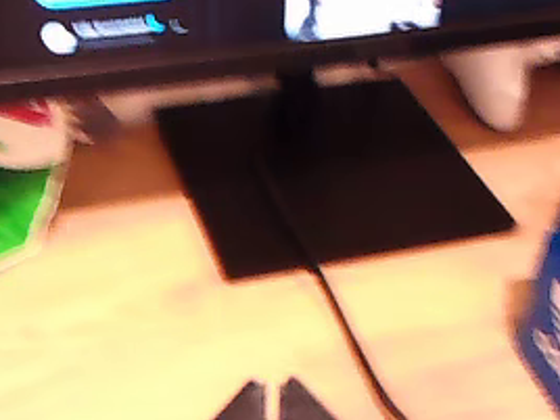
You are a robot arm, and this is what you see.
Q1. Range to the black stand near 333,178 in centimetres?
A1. About 60.2 cm.

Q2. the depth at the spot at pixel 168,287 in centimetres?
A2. About 52.3 cm.

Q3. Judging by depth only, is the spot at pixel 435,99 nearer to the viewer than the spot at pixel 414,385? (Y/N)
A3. N.

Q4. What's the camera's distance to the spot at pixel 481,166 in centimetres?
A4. About 63.6 cm.

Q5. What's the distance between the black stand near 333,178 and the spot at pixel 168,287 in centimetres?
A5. About 13.9 cm.

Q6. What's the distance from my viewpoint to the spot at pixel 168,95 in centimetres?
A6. About 66.1 cm.

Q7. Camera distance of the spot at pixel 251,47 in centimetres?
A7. About 47.9 cm.

